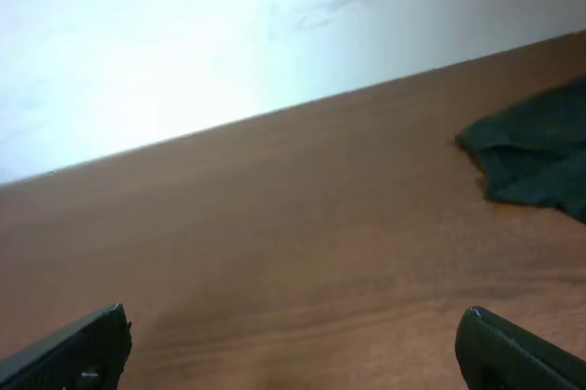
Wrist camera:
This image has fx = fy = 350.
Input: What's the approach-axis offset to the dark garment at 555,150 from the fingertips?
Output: 257 mm
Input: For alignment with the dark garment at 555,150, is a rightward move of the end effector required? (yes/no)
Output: yes
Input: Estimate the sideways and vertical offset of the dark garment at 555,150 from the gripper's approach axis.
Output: right: 253 mm; down: 31 mm
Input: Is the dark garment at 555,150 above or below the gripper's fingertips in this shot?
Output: above
